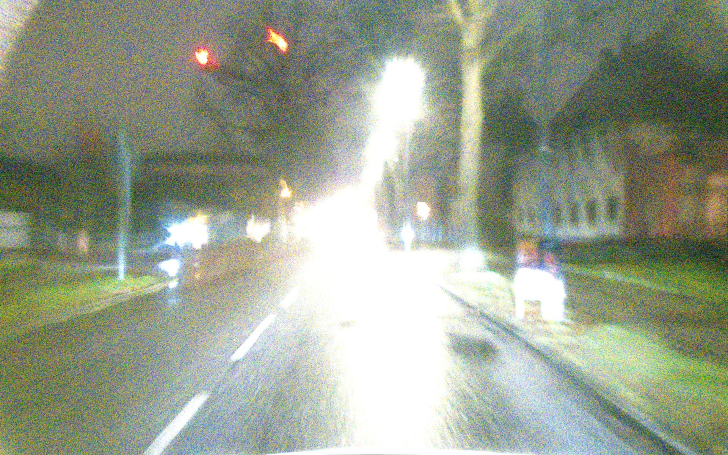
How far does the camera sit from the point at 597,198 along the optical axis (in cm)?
3850

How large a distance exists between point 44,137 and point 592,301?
36.4 meters

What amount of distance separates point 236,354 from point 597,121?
123 feet

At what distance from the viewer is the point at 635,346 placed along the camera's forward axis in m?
6.85

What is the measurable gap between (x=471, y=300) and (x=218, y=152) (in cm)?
3396

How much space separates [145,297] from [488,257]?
808 centimetres

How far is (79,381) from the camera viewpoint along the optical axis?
6.11 m

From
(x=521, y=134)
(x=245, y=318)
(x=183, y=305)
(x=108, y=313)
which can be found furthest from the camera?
(x=521, y=134)

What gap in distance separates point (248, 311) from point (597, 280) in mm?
9604

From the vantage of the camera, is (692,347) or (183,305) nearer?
(692,347)

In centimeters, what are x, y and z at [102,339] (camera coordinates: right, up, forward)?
(-355, -147, 814)

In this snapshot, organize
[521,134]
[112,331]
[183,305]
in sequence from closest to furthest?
1. [112,331]
2. [183,305]
3. [521,134]

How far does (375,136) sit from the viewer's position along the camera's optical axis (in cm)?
4012

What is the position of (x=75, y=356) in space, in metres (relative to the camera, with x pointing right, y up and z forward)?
(-3.48, -1.50, 7.23)

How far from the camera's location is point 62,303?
1073cm

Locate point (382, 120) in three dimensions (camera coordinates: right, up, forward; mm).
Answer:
(847, 6426, 39991)

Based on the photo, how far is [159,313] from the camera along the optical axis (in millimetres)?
10427

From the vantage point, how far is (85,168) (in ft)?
125

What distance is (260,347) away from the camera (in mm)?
7577

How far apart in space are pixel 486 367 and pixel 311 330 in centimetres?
299

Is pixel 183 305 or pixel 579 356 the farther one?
pixel 183 305

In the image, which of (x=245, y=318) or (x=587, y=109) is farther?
(x=587, y=109)

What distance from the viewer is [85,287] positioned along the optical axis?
13608 millimetres
